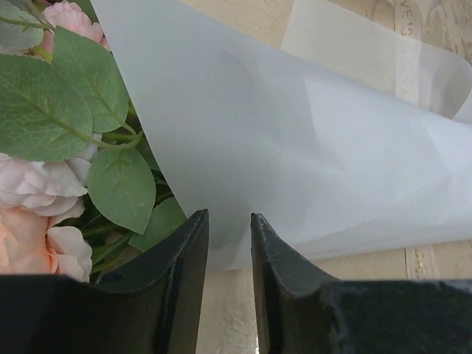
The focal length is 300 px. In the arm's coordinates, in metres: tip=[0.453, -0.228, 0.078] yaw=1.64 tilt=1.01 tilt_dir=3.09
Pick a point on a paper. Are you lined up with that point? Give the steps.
Paper: at (255, 128)
Spot straight below the gripper: (226, 219)
Gap right in the image ~ 0.011 m
Gap up in the image ~ 0.045 m
Image right, in the arm's axes = (cos(yaw), sin(yaw)) = (cos(1.64), sin(1.64)) = (-0.069, 0.998)
Image up, in the arm's axes = (-sin(yaw), cos(yaw)) = (-0.998, -0.069)
Move = gap right * image right + gap up * image up = 0.011 * (-0.069, 0.998) + 0.045 * (-0.998, -0.069) = (-0.046, 0.008) m
Goal = tip + move = (0.453, -0.228) + (-0.046, 0.008) = (0.407, -0.220) m
Length of the move = sqrt((-0.046)**2 + 0.008**2) = 0.047 m
Lined up (within 0.02 m)? 0.047 >= 0.02, so no
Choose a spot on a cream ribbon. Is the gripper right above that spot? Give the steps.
Cream ribbon: at (420, 257)
Spot straight below the gripper: (226, 219)
Gap right in the image ~ 0.171 m
Gap up in the image ~ -0.030 m
Image right, in the arm's axes = (cos(yaw), sin(yaw)) = (cos(1.64), sin(1.64)) = (-0.069, 0.998)
Image up, in the arm's axes = (-sin(yaw), cos(yaw)) = (-0.998, -0.069)
Move = gap right * image right + gap up * image up = 0.171 * (-0.069, 0.998) + (-0.030) * (-0.998, -0.069) = (0.018, 0.173) m
Goal = tip + move = (0.453, -0.228) + (0.018, 0.173) = (0.471, -0.055) m
Length of the move = sqrt(0.018**2 + 0.173**2) = 0.174 m
Lined up (within 0.02 m)? 0.174 >= 0.02, so no
